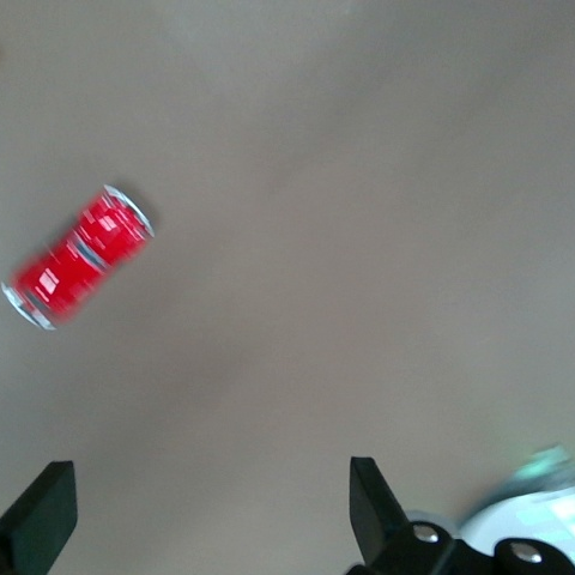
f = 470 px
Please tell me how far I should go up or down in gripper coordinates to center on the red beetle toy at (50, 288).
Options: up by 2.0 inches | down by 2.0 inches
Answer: up by 2.0 inches
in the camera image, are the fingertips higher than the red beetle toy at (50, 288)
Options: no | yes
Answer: no
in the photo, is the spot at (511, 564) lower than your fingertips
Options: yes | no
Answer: yes
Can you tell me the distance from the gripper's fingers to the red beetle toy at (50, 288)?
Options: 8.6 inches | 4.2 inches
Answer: 8.6 inches
